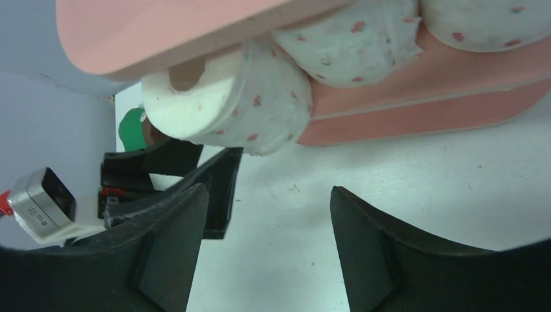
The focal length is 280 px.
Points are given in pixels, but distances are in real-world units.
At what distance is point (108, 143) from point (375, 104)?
79.2 centimetres

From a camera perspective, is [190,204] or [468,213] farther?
[468,213]

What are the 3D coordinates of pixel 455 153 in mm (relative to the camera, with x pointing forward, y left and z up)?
(383, -250, 4)

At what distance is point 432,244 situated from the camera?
0.07m

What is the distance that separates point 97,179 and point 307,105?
2.359ft

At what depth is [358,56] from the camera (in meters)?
0.21

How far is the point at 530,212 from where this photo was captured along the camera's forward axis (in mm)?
338

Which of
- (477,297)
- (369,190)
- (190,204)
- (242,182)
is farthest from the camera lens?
(242,182)

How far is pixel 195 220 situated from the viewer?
12.4 cm

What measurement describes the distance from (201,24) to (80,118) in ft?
2.58

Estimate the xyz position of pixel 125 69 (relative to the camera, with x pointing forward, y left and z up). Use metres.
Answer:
(0.171, 0.090, 0.052)

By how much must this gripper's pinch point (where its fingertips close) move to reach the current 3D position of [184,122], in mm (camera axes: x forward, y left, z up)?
(59, 63, 43)

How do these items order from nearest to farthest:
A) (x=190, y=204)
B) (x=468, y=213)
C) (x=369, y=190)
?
(x=190, y=204) < (x=468, y=213) < (x=369, y=190)

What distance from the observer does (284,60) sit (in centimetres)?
22.8

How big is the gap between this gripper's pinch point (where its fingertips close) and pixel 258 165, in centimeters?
39.1

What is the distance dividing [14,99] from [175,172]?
590mm

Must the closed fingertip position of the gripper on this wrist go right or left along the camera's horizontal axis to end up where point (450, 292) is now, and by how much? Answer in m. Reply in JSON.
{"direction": "right", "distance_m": 0.037}

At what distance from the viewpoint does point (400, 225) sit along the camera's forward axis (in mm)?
90

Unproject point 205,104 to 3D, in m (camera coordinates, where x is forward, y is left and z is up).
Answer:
(0.199, 0.048, 0.036)

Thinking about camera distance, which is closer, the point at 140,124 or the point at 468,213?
the point at 468,213

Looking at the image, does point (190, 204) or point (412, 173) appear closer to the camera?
point (190, 204)

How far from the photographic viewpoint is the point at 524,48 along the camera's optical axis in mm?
205

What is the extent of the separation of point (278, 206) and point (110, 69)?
382mm

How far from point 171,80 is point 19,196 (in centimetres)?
13.8

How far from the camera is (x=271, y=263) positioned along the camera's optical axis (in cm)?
50.3

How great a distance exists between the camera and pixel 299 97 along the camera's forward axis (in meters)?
0.25

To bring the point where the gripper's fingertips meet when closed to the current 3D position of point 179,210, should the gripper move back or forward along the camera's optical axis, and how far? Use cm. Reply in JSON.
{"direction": "back", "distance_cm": 4.6}
